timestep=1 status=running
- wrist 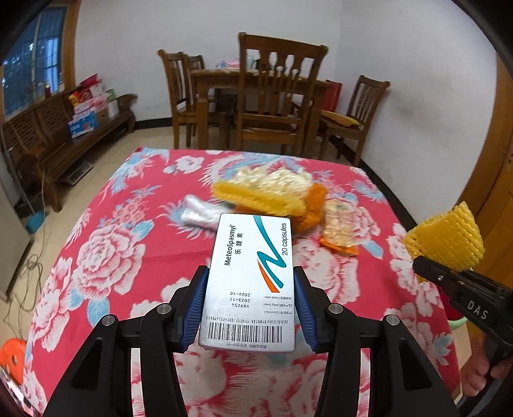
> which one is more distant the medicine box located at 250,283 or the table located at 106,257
the table
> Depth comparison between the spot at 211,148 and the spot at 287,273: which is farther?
the spot at 211,148
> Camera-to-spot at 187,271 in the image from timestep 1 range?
204 millimeters
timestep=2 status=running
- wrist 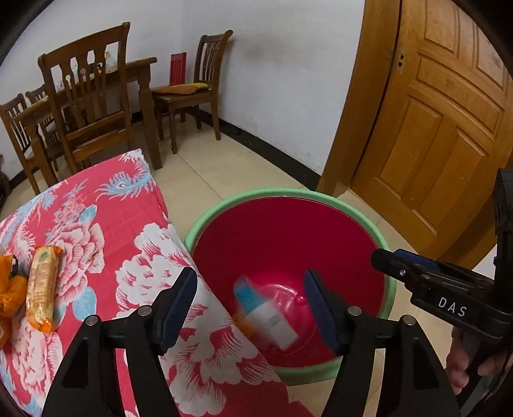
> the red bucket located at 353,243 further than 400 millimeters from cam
no
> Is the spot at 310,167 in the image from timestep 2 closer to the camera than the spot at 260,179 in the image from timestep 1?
no
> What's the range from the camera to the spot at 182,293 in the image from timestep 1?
91 millimeters
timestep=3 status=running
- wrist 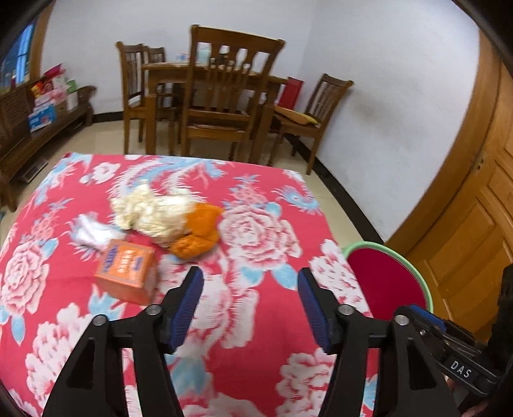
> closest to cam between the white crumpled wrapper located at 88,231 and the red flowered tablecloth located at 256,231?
the white crumpled wrapper
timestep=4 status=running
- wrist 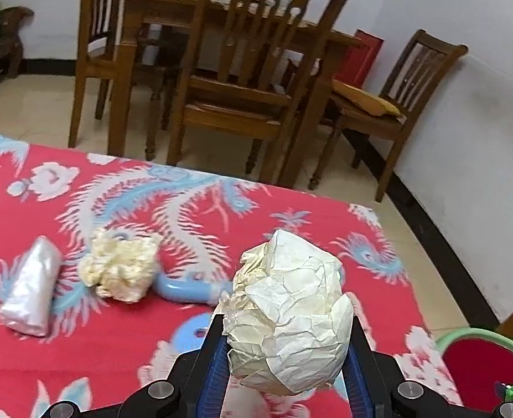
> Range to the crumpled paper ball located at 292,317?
88 millimeters
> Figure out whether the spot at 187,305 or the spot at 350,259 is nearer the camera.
the spot at 187,305
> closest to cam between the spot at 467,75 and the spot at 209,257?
the spot at 209,257
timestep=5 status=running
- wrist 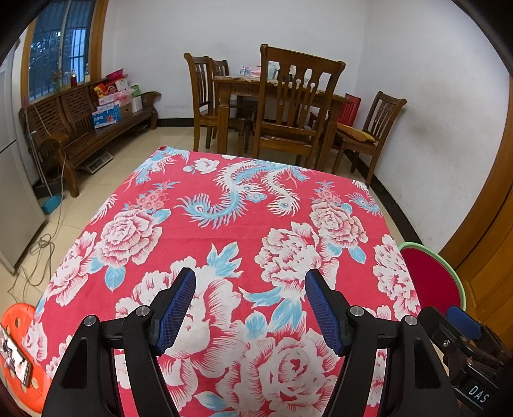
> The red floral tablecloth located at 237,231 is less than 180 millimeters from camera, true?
no
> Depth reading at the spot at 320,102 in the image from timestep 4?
1208 millimeters
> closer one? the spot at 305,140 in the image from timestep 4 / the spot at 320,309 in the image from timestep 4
the spot at 320,309 in the image from timestep 4
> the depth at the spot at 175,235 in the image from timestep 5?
272 millimeters
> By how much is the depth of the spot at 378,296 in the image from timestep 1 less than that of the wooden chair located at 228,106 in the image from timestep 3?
691 millimeters
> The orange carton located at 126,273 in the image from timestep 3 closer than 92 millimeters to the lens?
no
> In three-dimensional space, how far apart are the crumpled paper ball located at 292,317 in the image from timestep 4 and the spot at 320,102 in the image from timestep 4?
1218 millimeters
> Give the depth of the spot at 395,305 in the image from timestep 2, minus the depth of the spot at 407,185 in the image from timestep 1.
-409 millimeters
